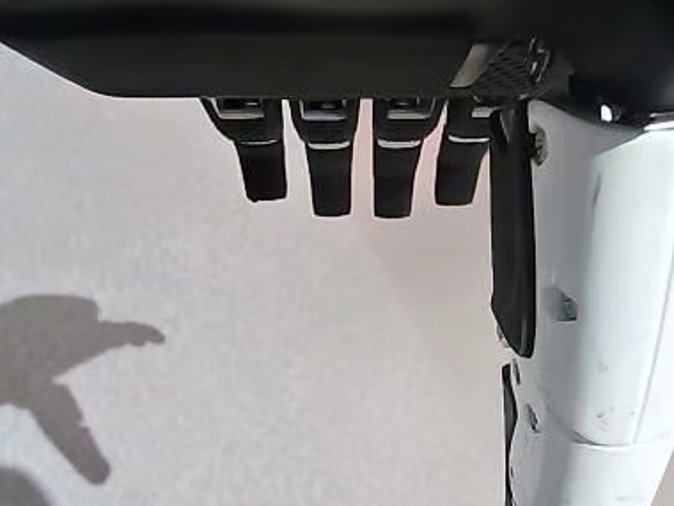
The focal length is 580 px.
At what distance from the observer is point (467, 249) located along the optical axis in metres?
0.95

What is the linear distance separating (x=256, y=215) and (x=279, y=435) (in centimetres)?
25.8

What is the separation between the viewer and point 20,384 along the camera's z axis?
0.50 metres

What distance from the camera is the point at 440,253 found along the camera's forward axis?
901mm

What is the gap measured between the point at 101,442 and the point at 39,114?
323 millimetres

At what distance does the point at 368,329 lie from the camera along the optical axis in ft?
2.48

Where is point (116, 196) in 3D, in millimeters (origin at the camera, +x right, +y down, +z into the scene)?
(-226, -58, 603)

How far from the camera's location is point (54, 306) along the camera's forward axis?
20.98 inches

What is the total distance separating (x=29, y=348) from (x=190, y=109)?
32.7 centimetres

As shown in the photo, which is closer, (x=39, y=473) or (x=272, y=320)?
(x=39, y=473)

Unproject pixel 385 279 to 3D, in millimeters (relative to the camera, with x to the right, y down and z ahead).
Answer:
(70, 38, 807)

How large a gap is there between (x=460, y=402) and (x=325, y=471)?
258 mm

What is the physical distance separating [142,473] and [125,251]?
21.3cm

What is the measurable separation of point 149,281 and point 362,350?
0.932 ft

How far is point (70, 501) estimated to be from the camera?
49.1 cm

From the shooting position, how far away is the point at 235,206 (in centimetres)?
68.7

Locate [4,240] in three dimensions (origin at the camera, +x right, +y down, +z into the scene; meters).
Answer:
(-0.294, -0.011, 0.526)

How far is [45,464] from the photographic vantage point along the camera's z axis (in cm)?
48.9

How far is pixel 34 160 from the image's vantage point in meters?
0.57
